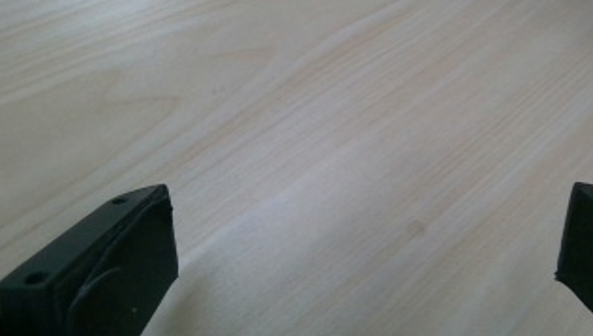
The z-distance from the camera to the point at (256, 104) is 14.9 cm.
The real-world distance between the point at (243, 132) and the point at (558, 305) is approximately 12.1 cm.
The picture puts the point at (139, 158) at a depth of 13.5 cm.
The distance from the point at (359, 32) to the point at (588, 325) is 13.7 cm.
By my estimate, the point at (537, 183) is 14.8 cm from the camera.
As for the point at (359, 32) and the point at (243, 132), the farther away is the point at (359, 32).
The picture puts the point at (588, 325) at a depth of 12.6 cm.
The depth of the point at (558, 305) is 12.8 cm.
